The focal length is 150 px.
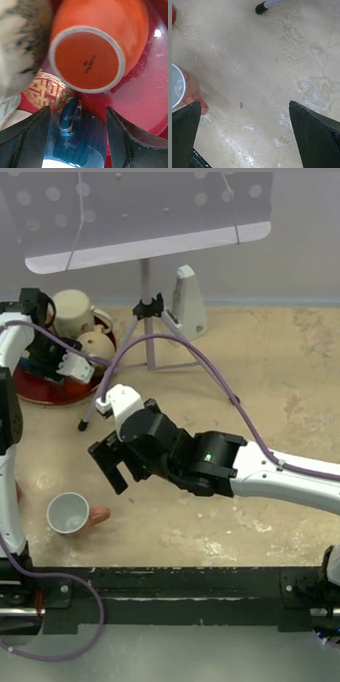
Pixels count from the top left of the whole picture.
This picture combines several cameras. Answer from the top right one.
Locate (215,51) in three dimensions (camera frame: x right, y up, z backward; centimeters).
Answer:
(-9.0, 7.2, -33.7)

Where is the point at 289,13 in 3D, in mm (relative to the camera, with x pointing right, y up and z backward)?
(76, 159, -349)

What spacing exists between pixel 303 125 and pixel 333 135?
3.9 centimetres

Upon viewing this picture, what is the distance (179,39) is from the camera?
336mm

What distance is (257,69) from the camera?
33.7cm

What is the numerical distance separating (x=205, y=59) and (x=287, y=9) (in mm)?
216

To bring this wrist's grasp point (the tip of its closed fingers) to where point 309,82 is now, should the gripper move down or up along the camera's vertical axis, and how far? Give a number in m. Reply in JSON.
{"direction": "up", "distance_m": 0.031}

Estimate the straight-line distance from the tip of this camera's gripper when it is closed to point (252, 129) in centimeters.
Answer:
19.3

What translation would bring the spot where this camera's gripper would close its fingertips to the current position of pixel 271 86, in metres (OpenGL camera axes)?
(0.045, 0.023, -0.188)

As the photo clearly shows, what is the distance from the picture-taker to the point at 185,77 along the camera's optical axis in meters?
0.234

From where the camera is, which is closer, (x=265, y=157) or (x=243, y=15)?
(x=265, y=157)

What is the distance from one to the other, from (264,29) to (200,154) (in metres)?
0.310

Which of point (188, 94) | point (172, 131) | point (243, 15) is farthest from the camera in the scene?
point (243, 15)

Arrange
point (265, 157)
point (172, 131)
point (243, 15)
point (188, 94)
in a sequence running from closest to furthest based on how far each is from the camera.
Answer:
point (172, 131) → point (188, 94) → point (265, 157) → point (243, 15)

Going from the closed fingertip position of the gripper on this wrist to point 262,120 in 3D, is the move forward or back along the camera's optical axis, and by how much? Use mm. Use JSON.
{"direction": "forward", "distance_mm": 182}

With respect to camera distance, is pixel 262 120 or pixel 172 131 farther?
pixel 262 120

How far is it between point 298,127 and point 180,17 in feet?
1.161

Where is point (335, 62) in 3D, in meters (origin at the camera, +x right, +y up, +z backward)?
(0.174, 0.046, -0.344)

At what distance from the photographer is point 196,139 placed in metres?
0.322

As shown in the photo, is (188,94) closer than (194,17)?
Yes

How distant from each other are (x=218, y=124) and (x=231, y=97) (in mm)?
63

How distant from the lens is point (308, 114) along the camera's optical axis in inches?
4.29

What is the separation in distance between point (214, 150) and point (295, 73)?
243 mm

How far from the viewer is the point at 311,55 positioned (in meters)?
0.343

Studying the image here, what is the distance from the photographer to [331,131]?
3.15 inches

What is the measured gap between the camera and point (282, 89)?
0.336 meters

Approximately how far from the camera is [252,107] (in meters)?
0.331
